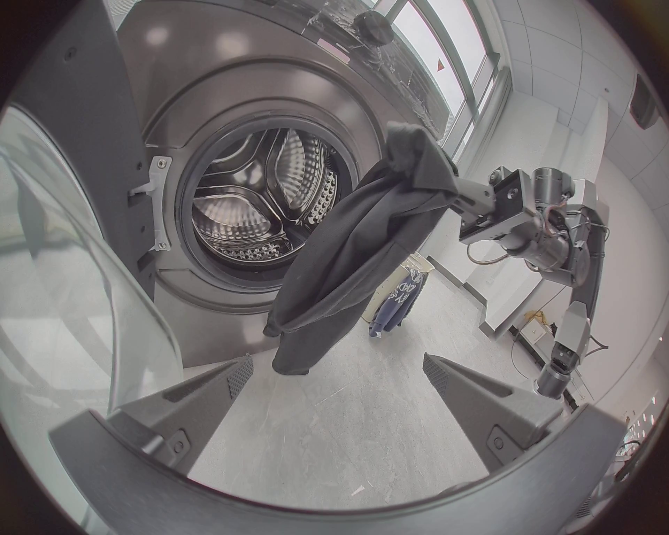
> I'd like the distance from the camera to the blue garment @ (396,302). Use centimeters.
~72.1 cm.
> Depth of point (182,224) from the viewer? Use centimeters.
~19.8 cm.
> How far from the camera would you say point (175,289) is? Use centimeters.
~24.4 cm.
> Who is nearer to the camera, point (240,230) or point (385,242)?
Point (385,242).
